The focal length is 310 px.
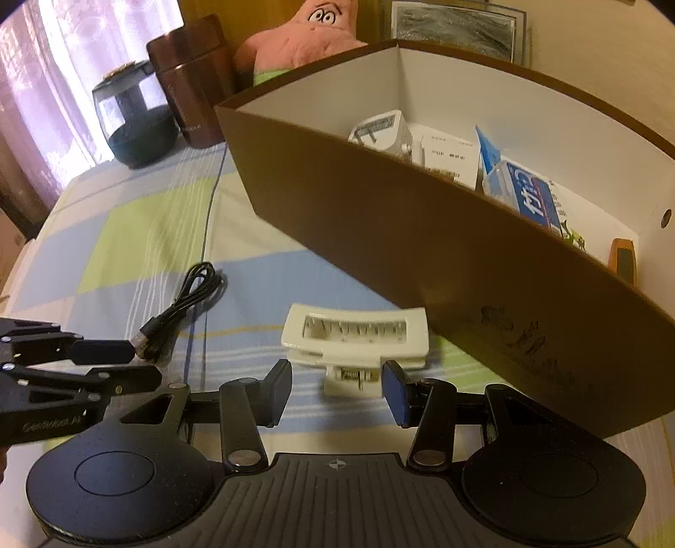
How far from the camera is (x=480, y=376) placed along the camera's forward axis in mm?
181

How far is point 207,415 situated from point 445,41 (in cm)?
51.2

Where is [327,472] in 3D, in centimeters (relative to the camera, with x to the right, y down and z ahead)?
(-0.2, 3.5, 5.4)

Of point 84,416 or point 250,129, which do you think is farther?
point 250,129

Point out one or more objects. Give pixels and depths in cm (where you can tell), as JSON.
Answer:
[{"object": "brown box", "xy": [422, 261], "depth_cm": 15.8}, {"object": "white hair clip", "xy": [357, 337]}, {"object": "blue packet", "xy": [530, 194], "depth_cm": 18.7}, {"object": "white charger", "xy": [382, 133], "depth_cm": 26.7}]

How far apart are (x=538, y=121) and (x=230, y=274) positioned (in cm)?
33.6

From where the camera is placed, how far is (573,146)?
226 millimetres

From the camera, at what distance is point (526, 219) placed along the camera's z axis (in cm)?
9.5

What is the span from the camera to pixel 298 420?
0.182m

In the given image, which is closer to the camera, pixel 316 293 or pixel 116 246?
pixel 316 293

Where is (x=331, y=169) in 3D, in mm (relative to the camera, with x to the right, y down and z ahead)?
(-2, -64, 158)

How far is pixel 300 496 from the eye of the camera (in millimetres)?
47

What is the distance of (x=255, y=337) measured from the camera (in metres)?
0.219

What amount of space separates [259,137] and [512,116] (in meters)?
0.262

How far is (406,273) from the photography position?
178mm

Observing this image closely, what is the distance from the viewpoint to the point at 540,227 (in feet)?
0.302

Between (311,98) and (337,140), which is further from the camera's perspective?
(311,98)

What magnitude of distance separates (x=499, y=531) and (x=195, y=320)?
24.1 cm
